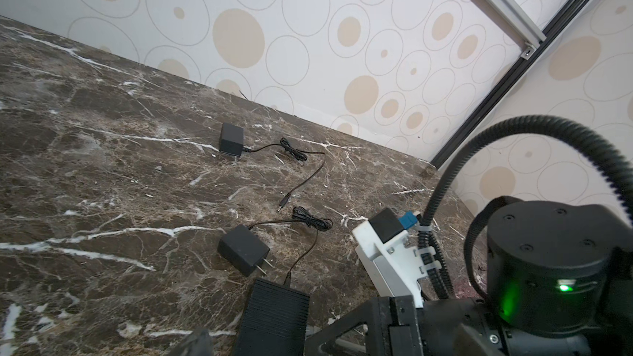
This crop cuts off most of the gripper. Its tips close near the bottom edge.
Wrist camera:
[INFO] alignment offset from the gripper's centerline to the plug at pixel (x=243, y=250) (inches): left 4, then down 3
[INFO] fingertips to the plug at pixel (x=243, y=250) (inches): 9
